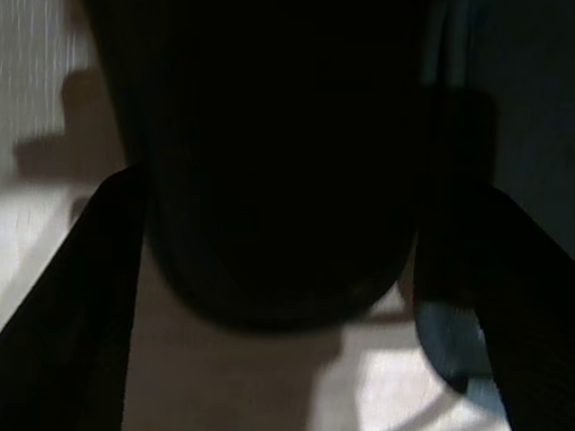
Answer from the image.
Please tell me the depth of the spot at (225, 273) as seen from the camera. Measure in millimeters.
174 mm
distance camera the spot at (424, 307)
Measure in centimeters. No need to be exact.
18 cm
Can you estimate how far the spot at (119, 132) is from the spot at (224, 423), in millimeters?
106 mm
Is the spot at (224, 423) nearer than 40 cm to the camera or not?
Yes
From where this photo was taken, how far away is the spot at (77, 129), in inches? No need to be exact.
6 in
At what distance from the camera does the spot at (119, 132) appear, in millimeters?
155 mm
